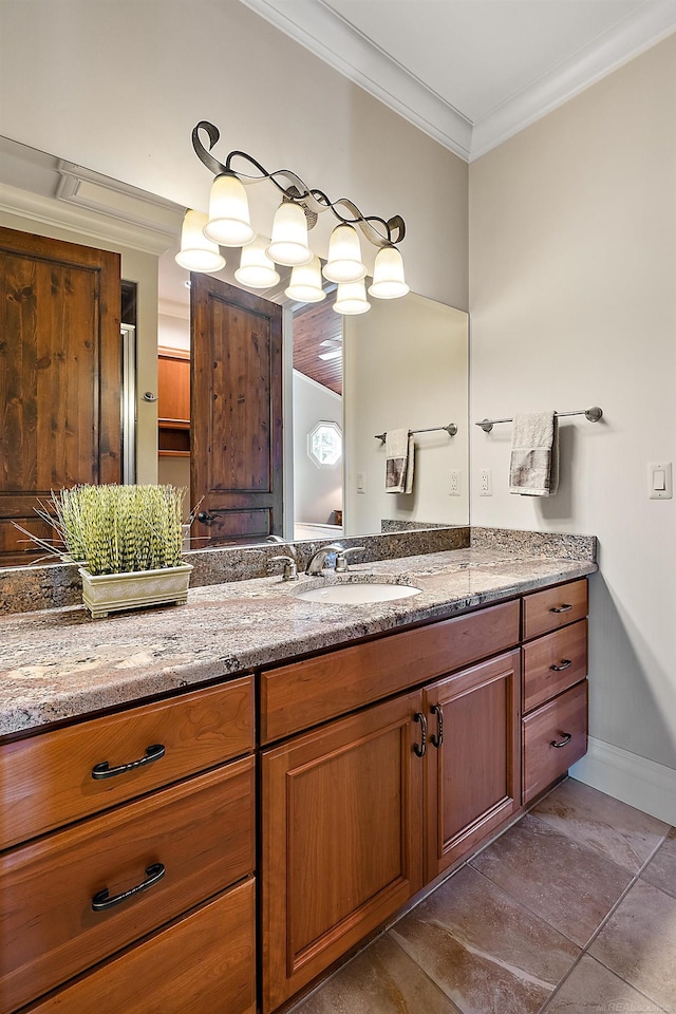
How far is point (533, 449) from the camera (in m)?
1.914
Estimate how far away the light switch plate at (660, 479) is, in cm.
167.6
